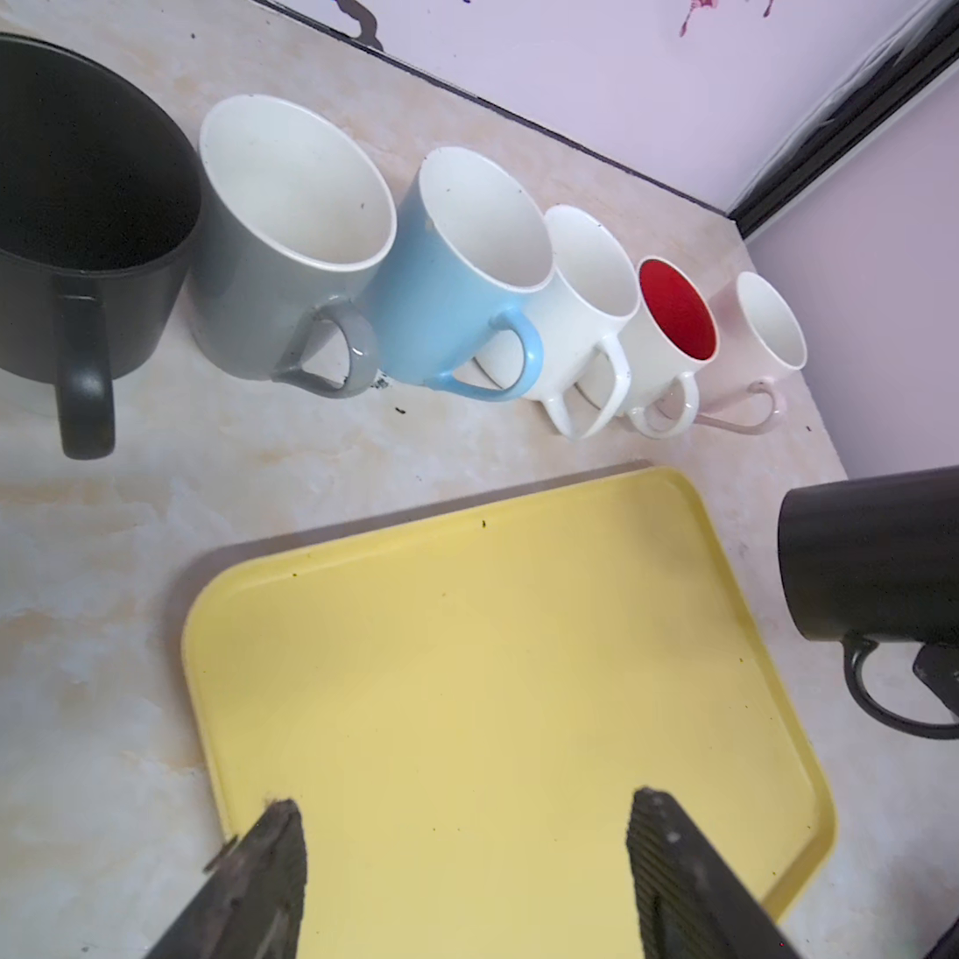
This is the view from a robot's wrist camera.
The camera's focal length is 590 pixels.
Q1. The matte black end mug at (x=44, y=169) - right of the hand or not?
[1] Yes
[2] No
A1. [2]

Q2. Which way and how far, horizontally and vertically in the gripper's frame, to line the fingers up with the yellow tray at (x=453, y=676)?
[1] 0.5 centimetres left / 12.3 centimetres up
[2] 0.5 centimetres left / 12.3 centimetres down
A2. [2]

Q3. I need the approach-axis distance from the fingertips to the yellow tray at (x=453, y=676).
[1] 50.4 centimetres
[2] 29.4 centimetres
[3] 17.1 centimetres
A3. [3]

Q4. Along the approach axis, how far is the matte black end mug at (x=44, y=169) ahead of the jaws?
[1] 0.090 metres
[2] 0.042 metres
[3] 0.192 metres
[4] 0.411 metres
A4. [3]

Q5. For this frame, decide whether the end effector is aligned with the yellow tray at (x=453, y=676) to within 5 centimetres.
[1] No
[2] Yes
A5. [1]

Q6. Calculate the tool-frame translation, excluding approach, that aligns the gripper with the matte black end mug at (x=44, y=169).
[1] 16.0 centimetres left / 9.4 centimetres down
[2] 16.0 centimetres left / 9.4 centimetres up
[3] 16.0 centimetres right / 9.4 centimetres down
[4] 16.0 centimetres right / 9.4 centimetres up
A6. [2]

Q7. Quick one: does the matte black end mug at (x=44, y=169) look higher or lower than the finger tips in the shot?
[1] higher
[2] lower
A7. [1]

